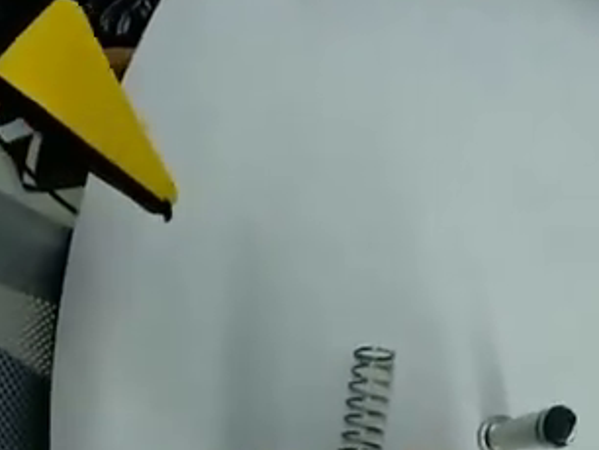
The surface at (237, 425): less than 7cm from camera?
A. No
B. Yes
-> A.
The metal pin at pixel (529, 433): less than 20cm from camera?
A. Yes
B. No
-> A.
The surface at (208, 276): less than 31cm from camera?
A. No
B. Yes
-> B.
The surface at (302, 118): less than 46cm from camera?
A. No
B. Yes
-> B.
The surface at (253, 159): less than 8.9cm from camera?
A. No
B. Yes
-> A.
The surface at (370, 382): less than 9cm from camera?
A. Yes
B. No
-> B.
